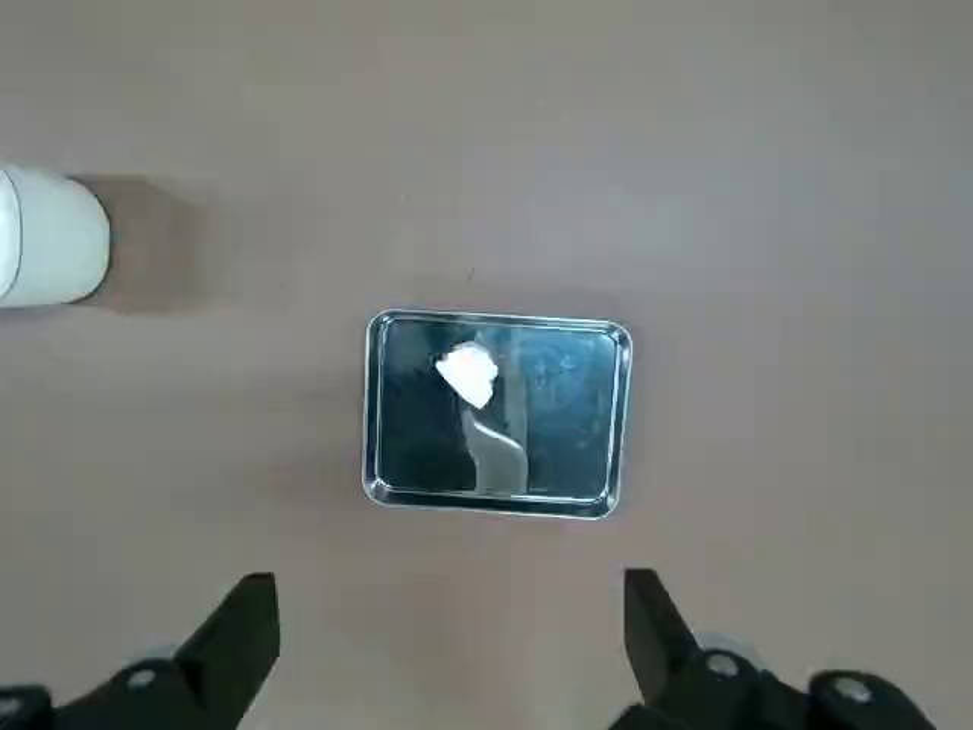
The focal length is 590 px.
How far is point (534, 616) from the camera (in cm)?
63.8
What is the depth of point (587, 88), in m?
0.57
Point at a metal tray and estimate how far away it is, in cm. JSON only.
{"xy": [538, 452], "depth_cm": 60.8}
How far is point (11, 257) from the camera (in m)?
0.48
